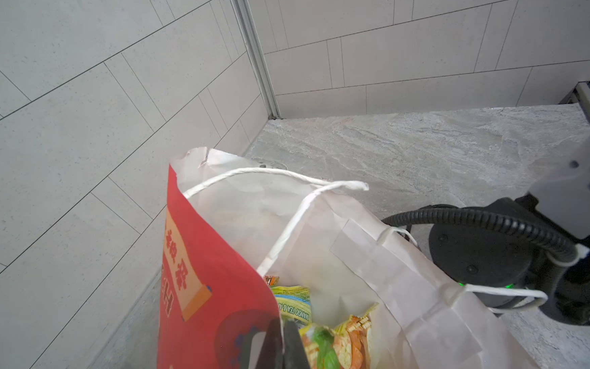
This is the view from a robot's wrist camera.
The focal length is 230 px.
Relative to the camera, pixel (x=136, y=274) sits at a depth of 439 mm.
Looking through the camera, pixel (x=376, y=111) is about 744 mm away.
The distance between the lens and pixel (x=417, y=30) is 581 mm.
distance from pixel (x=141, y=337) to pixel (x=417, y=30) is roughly 843 mm
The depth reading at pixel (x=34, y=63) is 304 mm.
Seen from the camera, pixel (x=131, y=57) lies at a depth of 417 mm.
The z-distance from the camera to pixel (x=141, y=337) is 366 mm.
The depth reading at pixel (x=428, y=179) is 454 mm.
